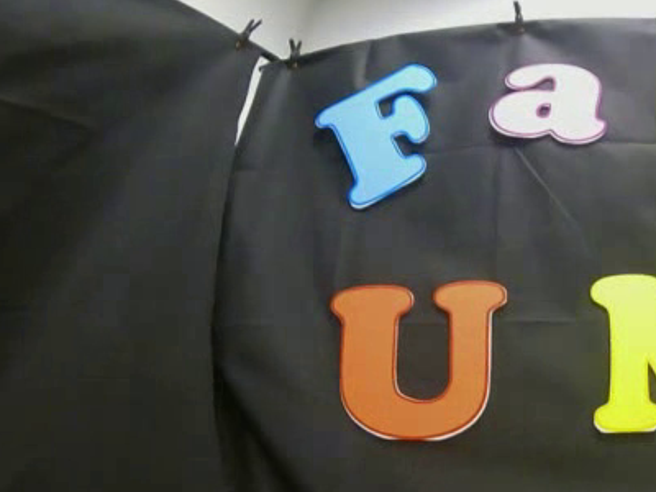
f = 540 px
depth of point x=205, y=240 relative to point x=453, y=409, how much more
22.6 centimetres.
From where this photo was taken, how far away is point x=166, y=164?
98.0 centimetres.
How far into the scene is point x=596, y=87, counting from the camera?
90.9 centimetres.
Are the camera and point x=460, y=286 separated by more than 40 centimetres?
Yep.
